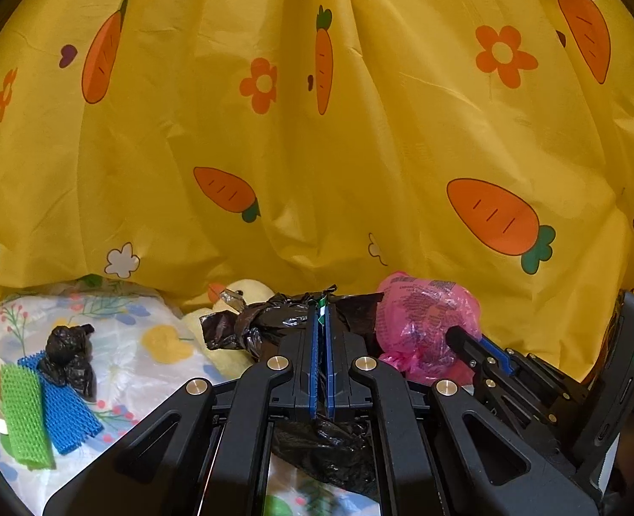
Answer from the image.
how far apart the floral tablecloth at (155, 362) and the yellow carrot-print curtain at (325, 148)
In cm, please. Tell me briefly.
Estimated: 40.9 centimeters.
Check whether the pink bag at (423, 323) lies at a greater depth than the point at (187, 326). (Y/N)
N
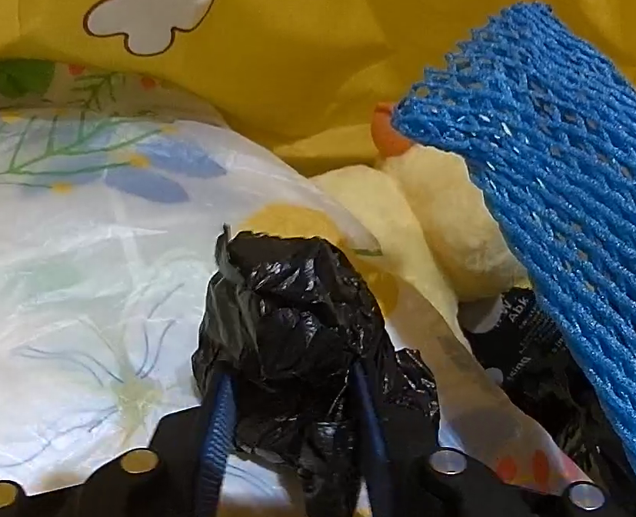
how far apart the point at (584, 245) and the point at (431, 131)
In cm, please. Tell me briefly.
Estimated: 5.8 centimeters.
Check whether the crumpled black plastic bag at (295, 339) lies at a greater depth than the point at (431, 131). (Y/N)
N
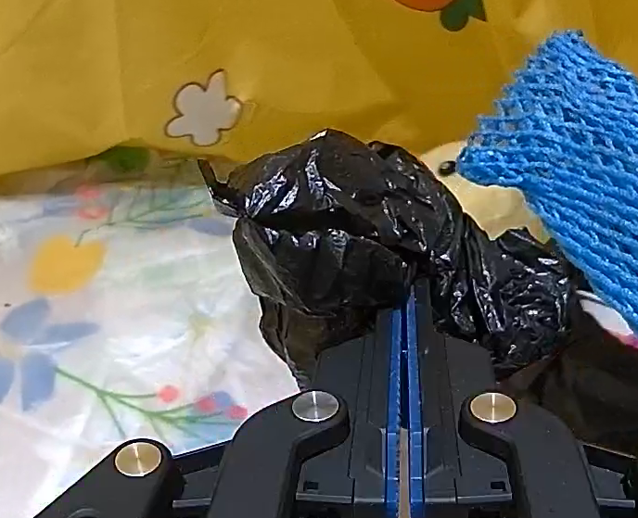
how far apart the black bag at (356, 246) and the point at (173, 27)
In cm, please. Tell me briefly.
Estimated: 32.3 centimeters.
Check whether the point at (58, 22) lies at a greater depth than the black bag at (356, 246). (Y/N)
Y
